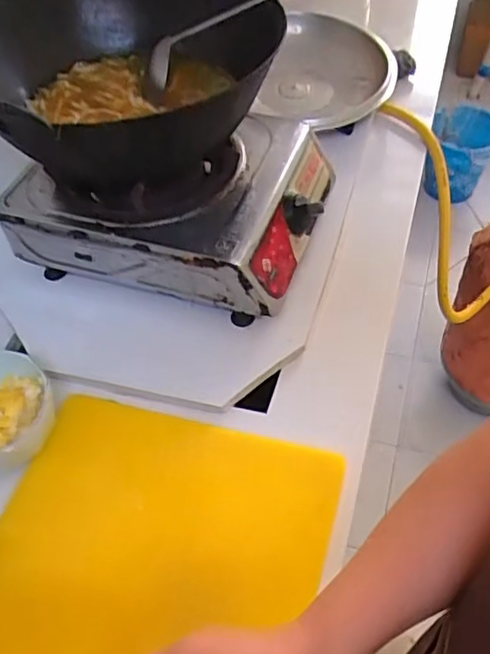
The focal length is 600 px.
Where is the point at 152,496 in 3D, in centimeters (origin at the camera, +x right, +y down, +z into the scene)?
(-9.7, 18.0, 62.3)

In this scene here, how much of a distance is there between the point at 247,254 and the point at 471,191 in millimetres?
1705

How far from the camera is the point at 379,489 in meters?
1.517

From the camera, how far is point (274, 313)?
0.726 m

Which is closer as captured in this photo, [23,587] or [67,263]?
[23,587]

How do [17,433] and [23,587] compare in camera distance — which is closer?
[23,587]

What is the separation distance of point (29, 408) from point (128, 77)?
0.430 metres

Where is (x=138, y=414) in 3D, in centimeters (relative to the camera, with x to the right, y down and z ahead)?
(-12.1, 10.1, 68.2)

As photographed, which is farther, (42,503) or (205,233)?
(205,233)

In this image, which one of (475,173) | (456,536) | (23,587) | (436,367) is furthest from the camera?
(475,173)

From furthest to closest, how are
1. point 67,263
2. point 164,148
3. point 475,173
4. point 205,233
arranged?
point 475,173 > point 67,263 > point 205,233 > point 164,148

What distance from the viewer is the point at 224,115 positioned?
2.032 feet

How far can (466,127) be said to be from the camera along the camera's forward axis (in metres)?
2.138

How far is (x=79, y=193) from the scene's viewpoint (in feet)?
2.514

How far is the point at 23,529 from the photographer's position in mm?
598

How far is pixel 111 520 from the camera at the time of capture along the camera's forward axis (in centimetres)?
61.1

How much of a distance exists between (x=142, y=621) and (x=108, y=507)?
0.121m

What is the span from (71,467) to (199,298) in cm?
25.2

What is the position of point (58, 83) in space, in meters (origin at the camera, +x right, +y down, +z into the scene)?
(-0.233, -0.301, 0.799)

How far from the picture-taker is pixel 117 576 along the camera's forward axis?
22.78 inches

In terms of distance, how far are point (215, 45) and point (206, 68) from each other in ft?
0.179

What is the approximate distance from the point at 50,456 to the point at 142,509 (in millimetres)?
120

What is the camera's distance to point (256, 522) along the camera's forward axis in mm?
609
